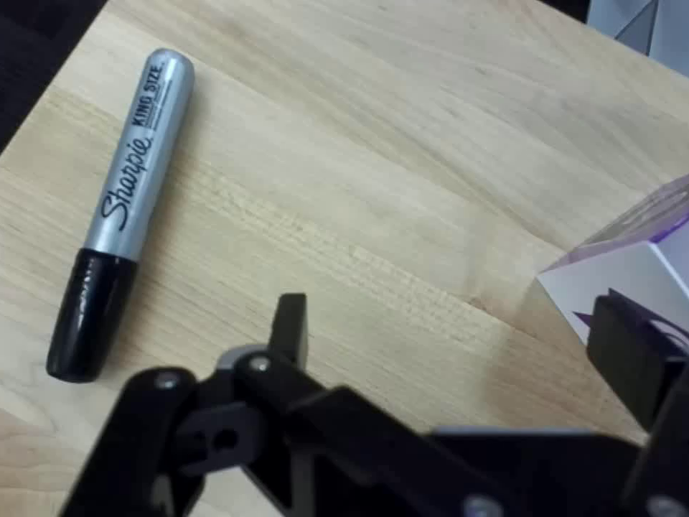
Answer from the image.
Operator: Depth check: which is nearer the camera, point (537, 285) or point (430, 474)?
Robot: Point (430, 474).
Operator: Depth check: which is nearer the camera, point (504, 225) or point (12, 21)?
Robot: Point (504, 225).
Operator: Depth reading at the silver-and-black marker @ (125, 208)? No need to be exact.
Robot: Around 0.21 m.
